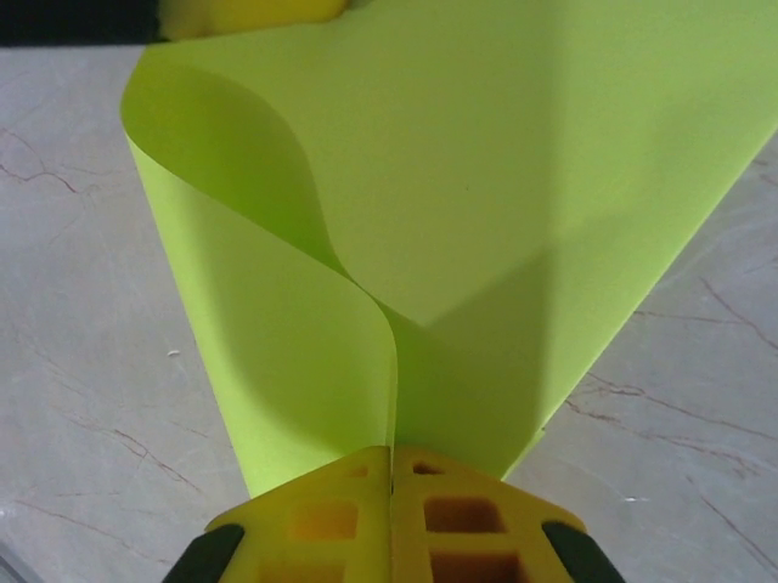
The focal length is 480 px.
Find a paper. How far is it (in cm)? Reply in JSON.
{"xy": [419, 201], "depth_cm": 7.6}
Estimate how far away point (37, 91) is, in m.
0.11
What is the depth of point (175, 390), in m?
0.12
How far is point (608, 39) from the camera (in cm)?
6.0
